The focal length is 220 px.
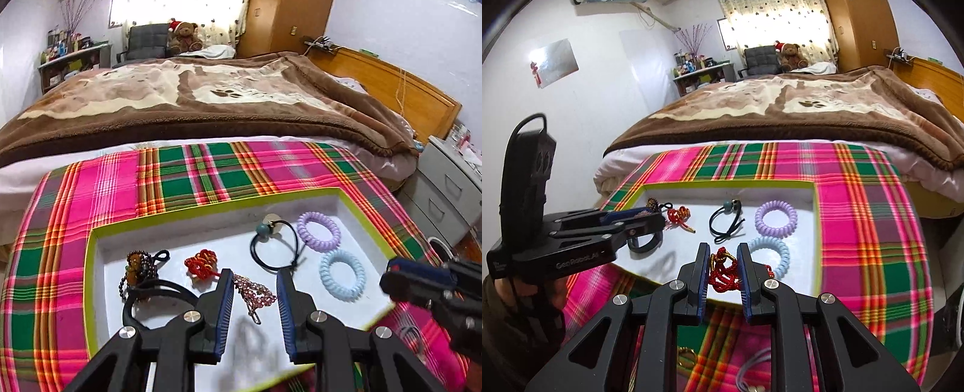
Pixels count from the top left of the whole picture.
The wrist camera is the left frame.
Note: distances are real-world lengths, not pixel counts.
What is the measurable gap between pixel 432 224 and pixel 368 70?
116.3cm

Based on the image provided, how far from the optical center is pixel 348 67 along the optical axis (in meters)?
1.339

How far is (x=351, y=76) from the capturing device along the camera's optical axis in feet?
4.357

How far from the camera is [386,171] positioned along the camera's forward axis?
0.652 metres

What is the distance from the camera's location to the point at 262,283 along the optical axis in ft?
0.580

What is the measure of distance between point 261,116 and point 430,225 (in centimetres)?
85.9

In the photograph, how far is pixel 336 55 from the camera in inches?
56.15

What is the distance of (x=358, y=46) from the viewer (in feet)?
4.088

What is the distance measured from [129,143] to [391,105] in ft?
4.716

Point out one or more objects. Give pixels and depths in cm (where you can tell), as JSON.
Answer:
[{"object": "lilac spiral hair tie", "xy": [319, 230]}, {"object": "red knot charm", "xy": [201, 264], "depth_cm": 16.7}, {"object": "teal bead", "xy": [263, 229], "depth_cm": 21.2}, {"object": "pink rhinestone hair clip", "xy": [253, 293], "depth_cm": 13.2}, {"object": "black wristband", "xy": [150, 298]}, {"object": "pale blue spiral hair tie", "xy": [342, 274]}]

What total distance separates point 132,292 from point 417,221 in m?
1.069

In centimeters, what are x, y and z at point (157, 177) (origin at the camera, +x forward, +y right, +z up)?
(26.5, -10.8, 2.5)

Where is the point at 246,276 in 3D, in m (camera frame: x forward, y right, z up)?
(0.180, 0.004, -0.070)

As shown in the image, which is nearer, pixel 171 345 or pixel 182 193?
pixel 171 345

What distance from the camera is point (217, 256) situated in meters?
0.191

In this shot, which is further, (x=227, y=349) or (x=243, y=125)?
(x=243, y=125)

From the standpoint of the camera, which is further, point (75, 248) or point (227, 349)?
point (75, 248)

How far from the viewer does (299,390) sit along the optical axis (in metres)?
0.109
